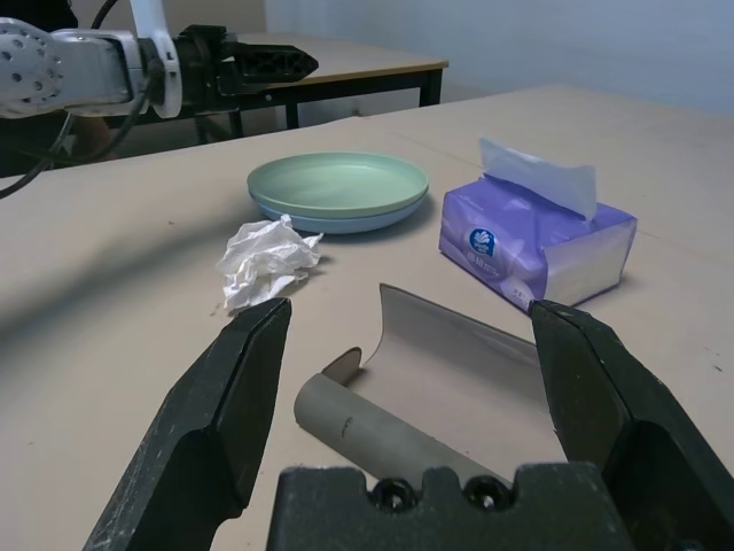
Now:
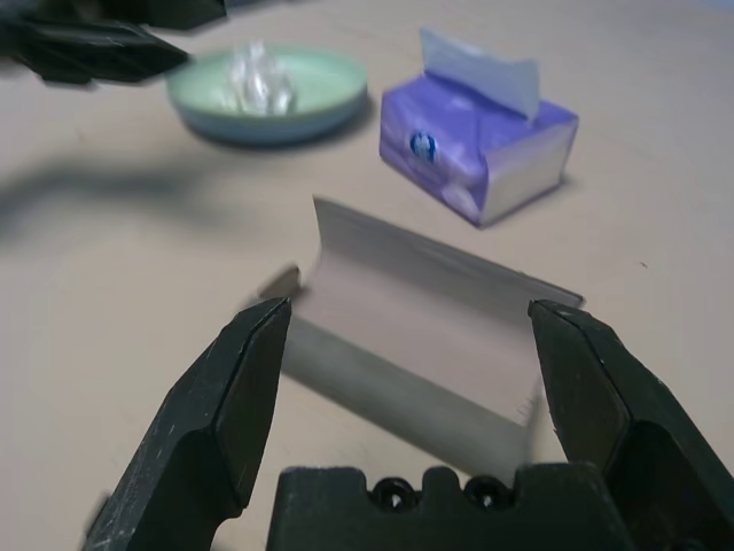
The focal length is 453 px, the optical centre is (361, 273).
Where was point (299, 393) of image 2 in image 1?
hidden
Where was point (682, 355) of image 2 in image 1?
out of view
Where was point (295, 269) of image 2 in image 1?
[356, 349]
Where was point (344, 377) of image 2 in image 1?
[403, 459]
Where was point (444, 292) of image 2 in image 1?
[505, 381]
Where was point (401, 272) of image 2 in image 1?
[461, 359]
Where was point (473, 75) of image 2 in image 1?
[531, 178]
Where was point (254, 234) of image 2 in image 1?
[317, 316]
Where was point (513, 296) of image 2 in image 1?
hidden
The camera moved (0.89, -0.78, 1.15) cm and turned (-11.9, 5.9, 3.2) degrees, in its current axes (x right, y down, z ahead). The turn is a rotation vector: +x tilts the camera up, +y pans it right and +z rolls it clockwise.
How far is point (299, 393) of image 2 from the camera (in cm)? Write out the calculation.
Match in image 1: hidden, so can't triangulate
Depth by eye ≈ 22.7 cm
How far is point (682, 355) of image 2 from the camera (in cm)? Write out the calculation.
Match in image 1: out of view, so can't triangulate
Depth by eye ≈ 25.2 cm
